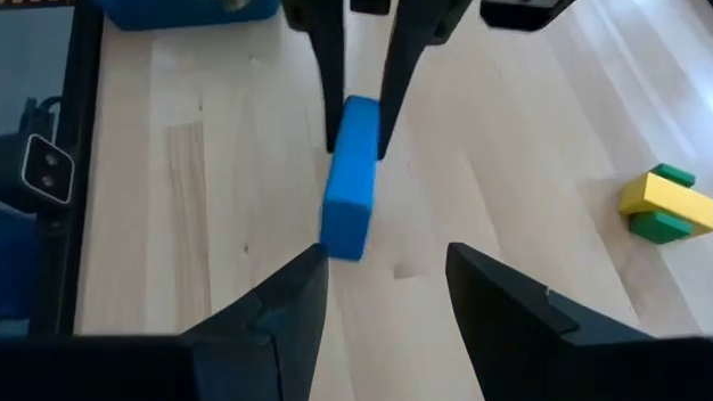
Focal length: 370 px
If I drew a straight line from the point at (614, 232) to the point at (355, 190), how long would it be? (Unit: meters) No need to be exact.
Estimated: 0.31 meters.

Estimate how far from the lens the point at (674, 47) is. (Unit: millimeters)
The depth is 426 millimeters.

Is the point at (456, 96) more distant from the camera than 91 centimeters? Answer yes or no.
No

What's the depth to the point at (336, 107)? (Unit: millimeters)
163 millimeters or so.

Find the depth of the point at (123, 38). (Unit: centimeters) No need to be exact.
Its depth is about 37 centimeters.

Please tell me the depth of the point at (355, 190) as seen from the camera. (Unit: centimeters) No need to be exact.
Around 11 centimeters.

